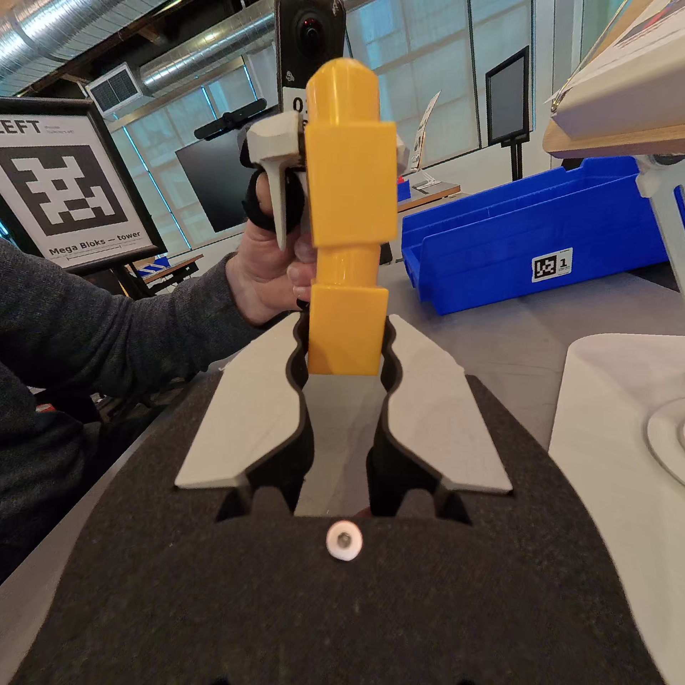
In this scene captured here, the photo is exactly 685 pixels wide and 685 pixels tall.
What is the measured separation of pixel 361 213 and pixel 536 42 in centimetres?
553.8

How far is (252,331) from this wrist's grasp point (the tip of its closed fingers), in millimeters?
189

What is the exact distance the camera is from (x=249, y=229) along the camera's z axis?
8.65 inches

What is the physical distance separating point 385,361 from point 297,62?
221 millimetres

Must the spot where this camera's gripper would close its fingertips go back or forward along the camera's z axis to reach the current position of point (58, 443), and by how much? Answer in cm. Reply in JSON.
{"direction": "forward", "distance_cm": 17.6}

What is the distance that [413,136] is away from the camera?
14.010ft

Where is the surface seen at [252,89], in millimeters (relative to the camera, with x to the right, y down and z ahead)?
(-1307, -3658, 4153)

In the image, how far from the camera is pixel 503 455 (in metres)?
0.07

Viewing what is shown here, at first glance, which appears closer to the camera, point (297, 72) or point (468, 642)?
point (468, 642)

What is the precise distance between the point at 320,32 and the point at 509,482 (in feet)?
0.87

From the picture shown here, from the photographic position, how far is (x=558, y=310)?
0.30m

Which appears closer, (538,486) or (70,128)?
(538,486)

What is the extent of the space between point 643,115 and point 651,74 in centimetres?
2.2

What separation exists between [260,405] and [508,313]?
0.33 meters

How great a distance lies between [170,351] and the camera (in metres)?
0.34

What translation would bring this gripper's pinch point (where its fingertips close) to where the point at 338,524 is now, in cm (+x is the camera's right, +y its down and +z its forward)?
(-0.2, 4.3, -9.2)

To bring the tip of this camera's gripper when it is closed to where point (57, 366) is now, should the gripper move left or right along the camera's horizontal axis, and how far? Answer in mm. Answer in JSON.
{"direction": "left", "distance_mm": 314}

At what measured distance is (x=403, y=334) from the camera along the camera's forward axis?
111 mm

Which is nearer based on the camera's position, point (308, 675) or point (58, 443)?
point (308, 675)

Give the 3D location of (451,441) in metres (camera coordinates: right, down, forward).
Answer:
(0.027, 0.024, 0.071)

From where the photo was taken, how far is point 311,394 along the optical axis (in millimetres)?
307

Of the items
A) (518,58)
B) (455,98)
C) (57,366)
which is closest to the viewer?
(57,366)

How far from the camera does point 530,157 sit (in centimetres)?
417.2

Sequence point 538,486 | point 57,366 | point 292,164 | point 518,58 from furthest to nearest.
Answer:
point 518,58 → point 57,366 → point 292,164 → point 538,486

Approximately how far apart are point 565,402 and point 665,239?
0.356 feet

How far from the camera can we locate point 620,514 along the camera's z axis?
13.7 centimetres

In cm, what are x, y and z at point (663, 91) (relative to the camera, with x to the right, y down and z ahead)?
(10.5, -8.2, 9.4)
